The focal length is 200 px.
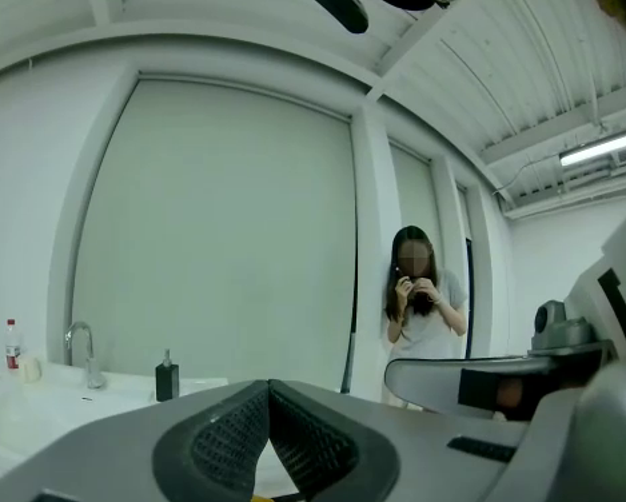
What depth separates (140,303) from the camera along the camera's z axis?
29.29 inches

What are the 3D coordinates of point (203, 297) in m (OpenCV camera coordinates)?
(-0.558, 0.229, 0.913)

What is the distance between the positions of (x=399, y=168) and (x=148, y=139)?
2.072 meters

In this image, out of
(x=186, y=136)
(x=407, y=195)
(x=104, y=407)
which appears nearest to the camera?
(x=104, y=407)

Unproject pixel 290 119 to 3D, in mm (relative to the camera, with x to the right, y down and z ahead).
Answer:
(-137, -1025, 1467)

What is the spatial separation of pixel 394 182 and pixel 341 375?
4.732ft

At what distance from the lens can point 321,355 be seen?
1.173 meters

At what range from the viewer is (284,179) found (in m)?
1.309

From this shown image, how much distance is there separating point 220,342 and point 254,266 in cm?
45.9

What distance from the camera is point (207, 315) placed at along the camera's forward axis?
2.958ft

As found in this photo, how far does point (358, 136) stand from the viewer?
163.1 centimetres

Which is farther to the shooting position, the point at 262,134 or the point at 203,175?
the point at 262,134

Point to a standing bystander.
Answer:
[418, 305]

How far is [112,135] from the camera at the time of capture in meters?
0.818

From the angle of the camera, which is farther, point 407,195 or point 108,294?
point 407,195

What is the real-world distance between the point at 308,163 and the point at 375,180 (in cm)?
47.8

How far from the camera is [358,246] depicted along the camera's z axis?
1.466 metres

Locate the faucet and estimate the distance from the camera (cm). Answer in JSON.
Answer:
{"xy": [95, 374], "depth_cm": 36.3}

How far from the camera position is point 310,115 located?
1578 mm
